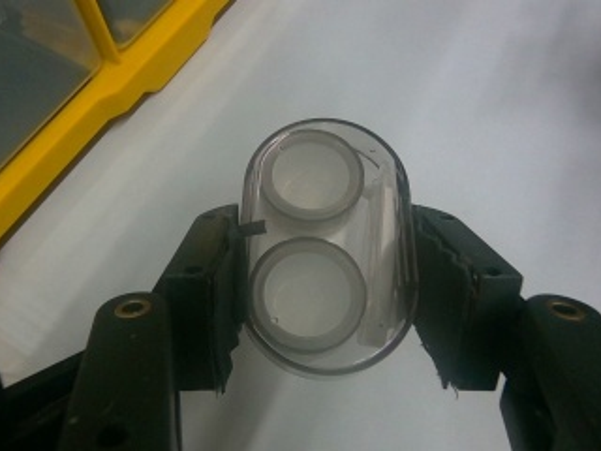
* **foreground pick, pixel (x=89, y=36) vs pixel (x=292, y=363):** Pixel (x=292, y=363).
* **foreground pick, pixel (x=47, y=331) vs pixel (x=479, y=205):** Pixel (x=47, y=331).
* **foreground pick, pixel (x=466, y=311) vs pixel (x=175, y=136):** Pixel (x=466, y=311).
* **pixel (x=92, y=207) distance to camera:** 19 cm.
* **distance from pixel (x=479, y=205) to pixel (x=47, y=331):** 20 cm.
